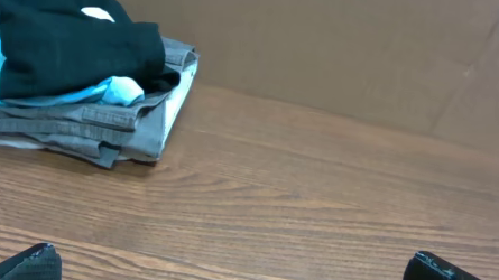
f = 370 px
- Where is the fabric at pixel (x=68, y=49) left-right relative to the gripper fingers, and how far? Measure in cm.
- About 14.9 centimetres left.
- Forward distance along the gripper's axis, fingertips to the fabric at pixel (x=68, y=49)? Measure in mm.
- Close to 255 millimetres.
